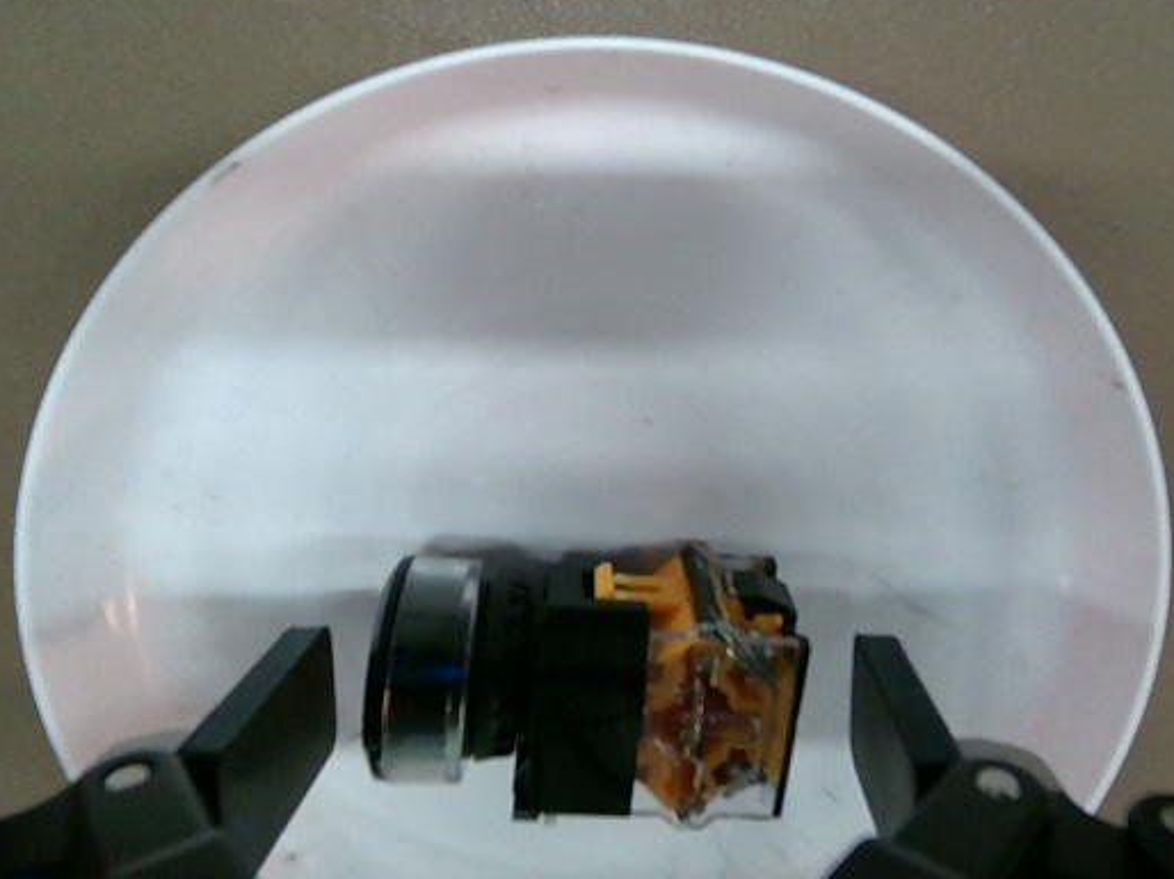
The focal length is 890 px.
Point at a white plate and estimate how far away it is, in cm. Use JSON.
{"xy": [585, 291], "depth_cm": 14.6}
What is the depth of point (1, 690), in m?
0.16
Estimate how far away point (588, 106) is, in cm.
13.3
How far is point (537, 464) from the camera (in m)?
0.15
